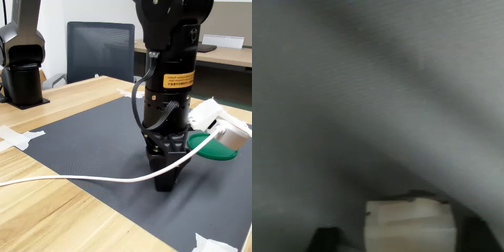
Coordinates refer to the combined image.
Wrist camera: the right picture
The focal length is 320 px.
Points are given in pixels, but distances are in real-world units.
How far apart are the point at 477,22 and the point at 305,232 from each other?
3.02 inches

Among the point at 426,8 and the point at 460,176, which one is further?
the point at 460,176

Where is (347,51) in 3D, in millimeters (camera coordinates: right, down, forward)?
(-7, -17, 73)

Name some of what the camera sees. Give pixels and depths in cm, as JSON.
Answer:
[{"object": "white terminal", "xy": [408, 225], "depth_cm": 8.2}]

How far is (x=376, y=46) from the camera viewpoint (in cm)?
7.3

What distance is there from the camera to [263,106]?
0.080 m

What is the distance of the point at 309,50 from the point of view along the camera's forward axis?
0.240 ft

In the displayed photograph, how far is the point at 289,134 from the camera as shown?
0.273 feet

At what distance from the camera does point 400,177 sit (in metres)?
0.090

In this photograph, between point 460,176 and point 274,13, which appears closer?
point 274,13

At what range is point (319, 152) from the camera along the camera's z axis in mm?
86

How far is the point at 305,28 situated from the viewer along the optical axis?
2.79 inches

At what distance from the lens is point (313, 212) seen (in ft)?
0.314

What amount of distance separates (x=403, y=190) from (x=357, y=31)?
0.152 ft

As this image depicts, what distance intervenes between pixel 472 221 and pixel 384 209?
3.1 centimetres

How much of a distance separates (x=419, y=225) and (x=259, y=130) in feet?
0.156

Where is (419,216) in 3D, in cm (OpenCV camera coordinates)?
(1.1, 2.4, 8.3)
